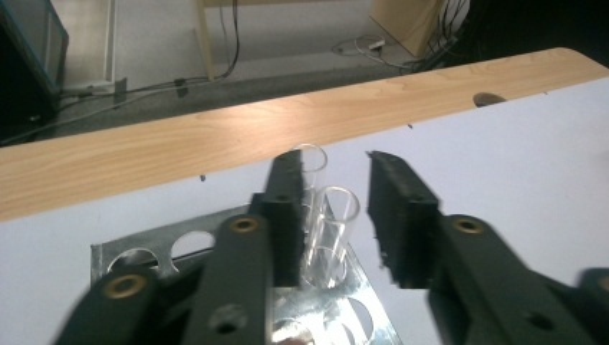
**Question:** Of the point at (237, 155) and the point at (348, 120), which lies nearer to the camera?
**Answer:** the point at (237, 155)

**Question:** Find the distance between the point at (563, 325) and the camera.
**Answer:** 0.046 meters

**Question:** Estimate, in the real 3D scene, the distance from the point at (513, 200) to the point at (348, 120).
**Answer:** 0.169 meters

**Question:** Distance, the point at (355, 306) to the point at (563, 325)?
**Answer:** 0.080 meters

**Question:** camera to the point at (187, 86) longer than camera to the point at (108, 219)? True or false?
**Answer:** true

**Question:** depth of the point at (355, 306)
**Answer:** 0.118 meters

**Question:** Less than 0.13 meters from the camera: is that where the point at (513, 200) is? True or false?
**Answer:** false

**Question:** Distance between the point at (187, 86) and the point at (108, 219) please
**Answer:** 1.360 meters

